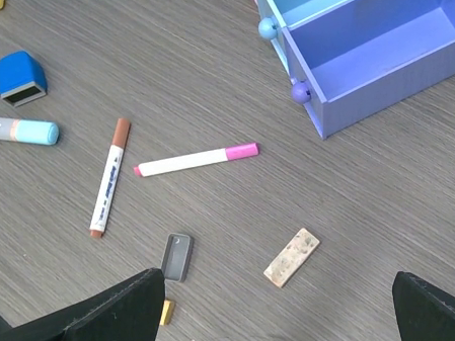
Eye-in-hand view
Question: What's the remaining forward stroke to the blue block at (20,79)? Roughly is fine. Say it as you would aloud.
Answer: Twelve inches

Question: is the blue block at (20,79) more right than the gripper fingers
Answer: No

